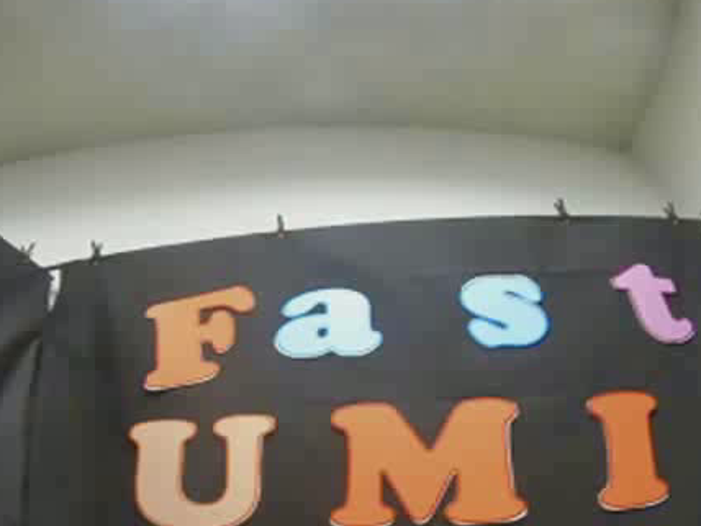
distance camera point <246, 426> 1041 mm
What's the camera's distance to point <87, 82>? 1977 mm
What depth would a depth sensor at the camera report for point <64, 72>? 1906 mm
Find the distance between point <293, 430> and the camera. 1023 mm
How far into the scene is point <23, 421>, counting from the camera? 1034 mm
What's the length of the vector from point <498, 331> to point <64, 72>? 1989 mm
Judge whether point <290, 397> lies more than 640 mm away from the camera. Answer yes or no. Yes
